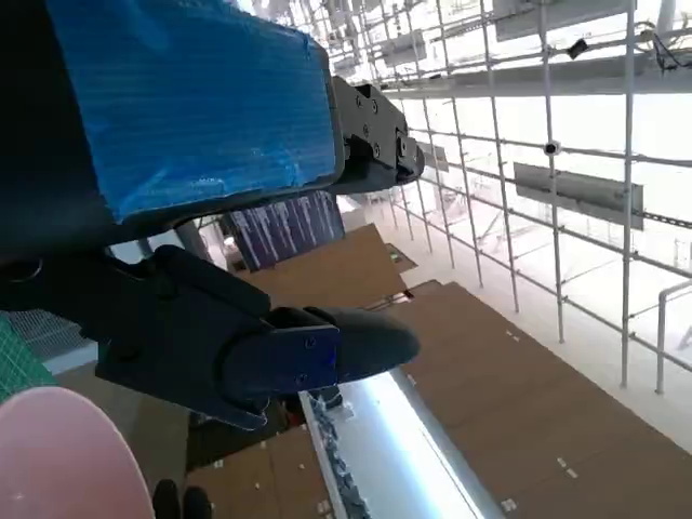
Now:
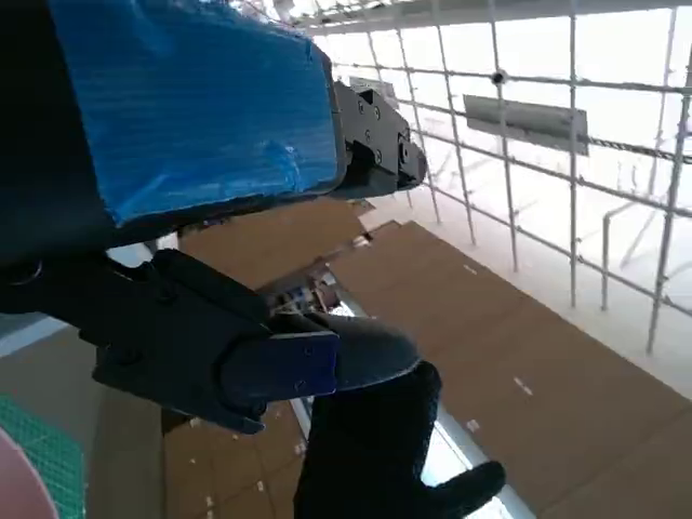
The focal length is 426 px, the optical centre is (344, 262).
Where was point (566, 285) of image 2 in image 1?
[616, 363]
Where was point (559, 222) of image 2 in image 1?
[610, 295]
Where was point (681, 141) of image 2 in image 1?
out of view
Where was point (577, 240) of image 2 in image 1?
[630, 316]
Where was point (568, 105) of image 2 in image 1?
[622, 178]
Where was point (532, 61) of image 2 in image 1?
[586, 134]
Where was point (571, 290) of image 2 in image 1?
[622, 368]
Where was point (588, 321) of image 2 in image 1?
[641, 404]
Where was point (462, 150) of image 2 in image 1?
[510, 216]
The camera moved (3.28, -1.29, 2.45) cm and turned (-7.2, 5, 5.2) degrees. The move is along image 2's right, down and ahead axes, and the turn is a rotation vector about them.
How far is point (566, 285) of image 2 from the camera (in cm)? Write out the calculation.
Match in image 1: (616, 363)
Lens distortion: small
Without the rotation = (616, 363) rotated by (7.2, -5, -5.2) degrees = (567, 283)
Shift in y = 283 - 285 = -2 px, too small to triangulate
Depth ≈ 296.1 cm
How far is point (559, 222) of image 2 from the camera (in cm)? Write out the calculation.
Match in image 1: (610, 295)
Lens distortion: small
Without the rotation = (610, 295) rotated by (7.2, -5, -5.2) degrees = (561, 220)
Shift in x = 561 - 559 = 2 px, too small to triangulate
Depth ≈ 313.0 cm
